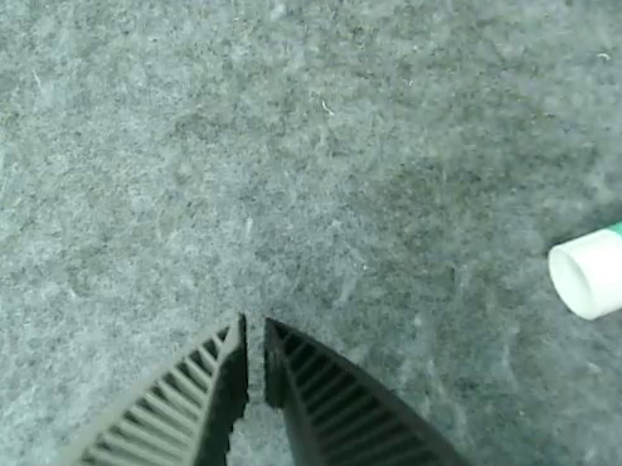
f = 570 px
**Question:** How far is the spot at <71, 346> located from the spot at <272, 386>, in cm? No need to be exact.
**Answer:** 7

**Question:** What depth would a depth sensor at the camera report for the spot at <440, 423>, in cm? No need to be exact.
**Answer:** 15

**Question:** distance camera the spot at <393, 433>
I need it in cm. No need to be exact.
**Answer:** 9

